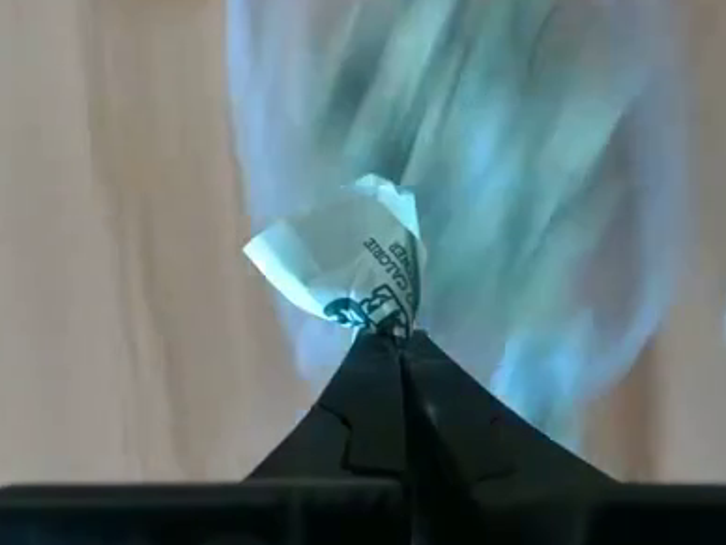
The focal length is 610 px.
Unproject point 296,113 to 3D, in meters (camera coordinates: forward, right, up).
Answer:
(0.185, -0.021, 0.049)

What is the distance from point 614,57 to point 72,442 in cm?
21.0

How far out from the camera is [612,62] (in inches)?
7.22

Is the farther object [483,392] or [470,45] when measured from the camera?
[470,45]

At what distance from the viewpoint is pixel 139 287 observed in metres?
0.19

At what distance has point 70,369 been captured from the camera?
19.3cm

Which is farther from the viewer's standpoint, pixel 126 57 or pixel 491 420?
pixel 126 57

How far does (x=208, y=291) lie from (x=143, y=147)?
0.05 meters

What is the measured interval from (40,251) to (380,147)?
112 mm

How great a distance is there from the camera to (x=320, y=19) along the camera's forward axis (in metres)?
0.18

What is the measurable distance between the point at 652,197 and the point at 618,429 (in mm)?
74

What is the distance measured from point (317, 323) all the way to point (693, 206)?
122mm

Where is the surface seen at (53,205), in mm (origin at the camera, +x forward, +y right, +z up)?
(187, -98, 21)

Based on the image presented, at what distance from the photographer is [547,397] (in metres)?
0.19

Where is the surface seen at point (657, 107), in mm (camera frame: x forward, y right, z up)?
(185, 90, 50)

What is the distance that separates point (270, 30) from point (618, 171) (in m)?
0.12

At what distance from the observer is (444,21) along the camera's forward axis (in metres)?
0.18

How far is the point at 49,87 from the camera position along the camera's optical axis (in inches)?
7.18

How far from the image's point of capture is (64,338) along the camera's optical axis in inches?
7.53

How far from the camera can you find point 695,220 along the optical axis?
18.9cm
